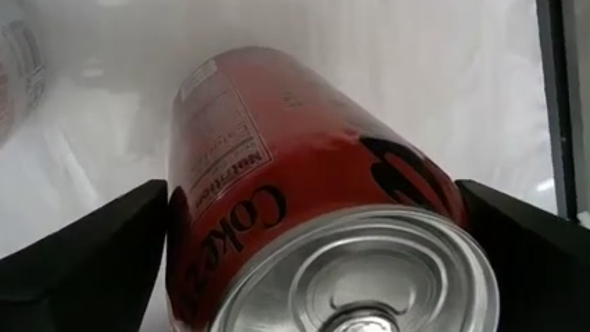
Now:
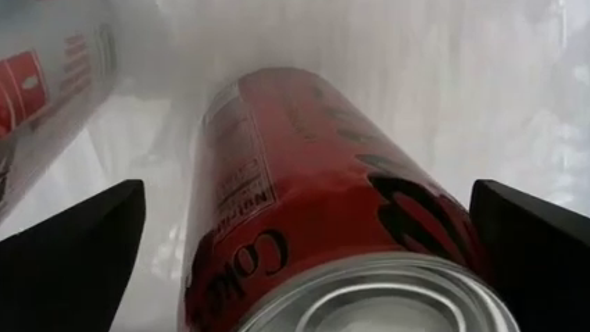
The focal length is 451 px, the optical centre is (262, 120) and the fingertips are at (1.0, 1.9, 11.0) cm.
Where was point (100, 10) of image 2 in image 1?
[10, 8]
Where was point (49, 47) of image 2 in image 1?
out of view
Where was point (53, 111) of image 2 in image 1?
out of view
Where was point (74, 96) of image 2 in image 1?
out of view
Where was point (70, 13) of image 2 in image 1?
out of view
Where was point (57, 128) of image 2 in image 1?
out of view
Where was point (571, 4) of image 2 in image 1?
out of view
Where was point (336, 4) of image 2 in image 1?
out of view
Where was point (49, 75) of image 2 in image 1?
out of view
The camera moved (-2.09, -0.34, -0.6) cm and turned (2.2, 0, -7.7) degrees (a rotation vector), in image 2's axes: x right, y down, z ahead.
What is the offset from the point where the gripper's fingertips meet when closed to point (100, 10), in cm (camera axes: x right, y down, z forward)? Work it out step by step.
Match in image 1: (10, 8)
Lens distortion: small
Without the rotation = (10, 8) rotated by (-2.2, 0, 7.7) degrees = (28, -6)
Parallax in x = 28 − 100 = -72 px
Pixels from centre = 28 − 262 = -234 px
Depth = (focal length × move right − pixels from centre × move ahead) / parallax = (451 × (-2.09) − (-234) × (-0.6)) / (-72) = (-942.59 − 140.4) / (-72) = -1082.99 / (-72) = 15.0 cm
Right of the camera = (x − centre x) × depth / focal length = (100 − 262) × 15.0 / 451 = -5.4 cm
Down from the camera = (y − centre y) × depth / focal length = (10 − 120) × 15.0 / 451 = -3.7 cm
Offset = (right, down, depth) − fingertips = (-5.4, -3.7, 15.0) − (1.0, 1.9, 11.0) = (-6.4, -5.6, 4.0) cm
Would closing now pinch that exact spot? no
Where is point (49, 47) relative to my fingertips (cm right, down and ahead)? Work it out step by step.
Match in image 1: out of view, so can't triangulate
Estimated depth ≈ 9.7 cm
Right of the camera = (x − centre x) × depth / focal length = (49 − 262) × 9.7 / 451 = -4.6 cm
Down from the camera = (y − centre y) × depth / focal length = (47 − 120) × 9.7 / 451 = -1.6 cm
Offset = (right, down, depth) − fingertips = (-4.6, -1.6, 9.7) − (1.0, 1.9, 11.0) = (-5.6, -3.5, -1.3) cm
Would closing now pinch that exact spot? no
